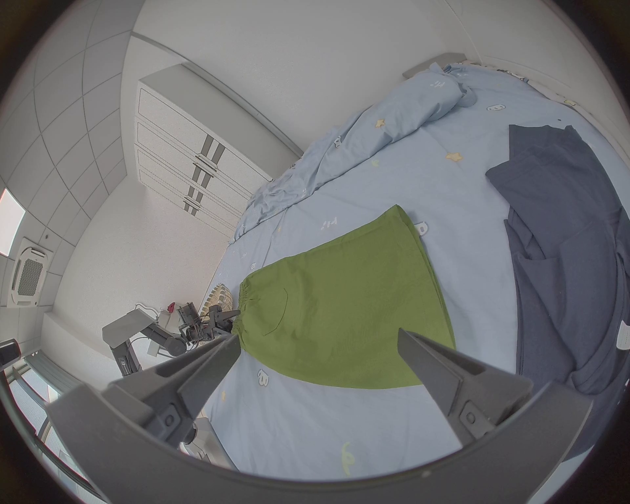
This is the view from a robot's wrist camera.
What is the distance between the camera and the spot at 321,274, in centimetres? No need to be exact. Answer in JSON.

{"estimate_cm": 35}

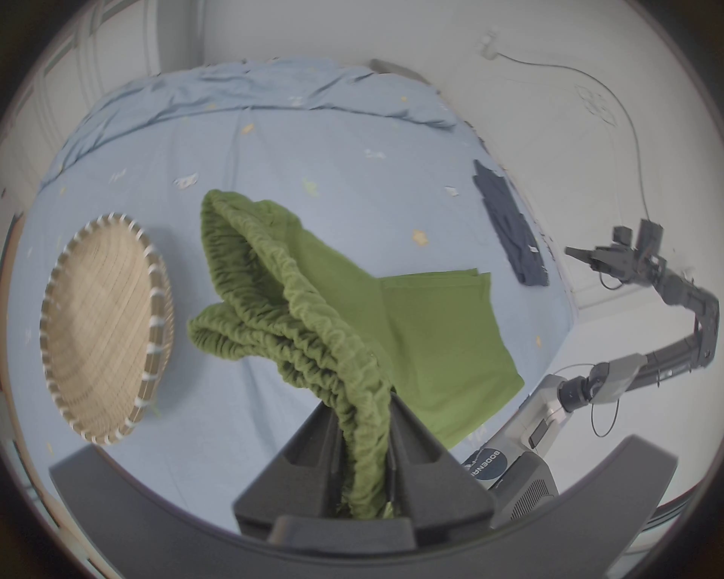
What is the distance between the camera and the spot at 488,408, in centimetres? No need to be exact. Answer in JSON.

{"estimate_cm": 27}

